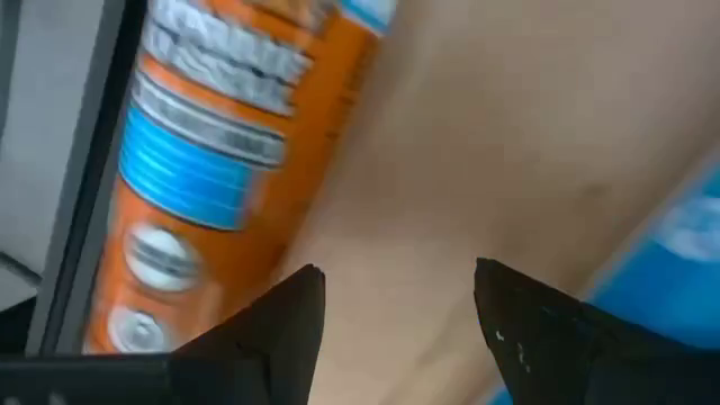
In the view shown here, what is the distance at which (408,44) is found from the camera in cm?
10.1

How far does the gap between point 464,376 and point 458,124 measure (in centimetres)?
8.7

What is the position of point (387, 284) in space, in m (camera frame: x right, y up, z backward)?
(0.008, -0.026, -0.123)

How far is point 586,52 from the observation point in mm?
92

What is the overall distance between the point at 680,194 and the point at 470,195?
2.12 inches

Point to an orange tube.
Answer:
[215, 169]

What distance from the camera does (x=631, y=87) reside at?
9.2 centimetres

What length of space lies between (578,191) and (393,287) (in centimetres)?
6.3

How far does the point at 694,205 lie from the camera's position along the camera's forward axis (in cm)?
9.5

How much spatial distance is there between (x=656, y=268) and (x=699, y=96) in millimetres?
46

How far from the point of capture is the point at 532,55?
9.5 cm

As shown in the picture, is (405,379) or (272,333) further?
(405,379)

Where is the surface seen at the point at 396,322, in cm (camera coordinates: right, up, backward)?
(1.2, -4.0, -12.7)

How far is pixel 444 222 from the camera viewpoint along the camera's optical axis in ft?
0.370

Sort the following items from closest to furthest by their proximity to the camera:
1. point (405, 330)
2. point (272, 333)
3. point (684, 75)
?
point (272, 333), point (684, 75), point (405, 330)

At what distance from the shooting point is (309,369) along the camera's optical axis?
0.284 ft

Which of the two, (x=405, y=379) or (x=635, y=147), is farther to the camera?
(x=405, y=379)

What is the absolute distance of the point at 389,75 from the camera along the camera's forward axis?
10.4 cm
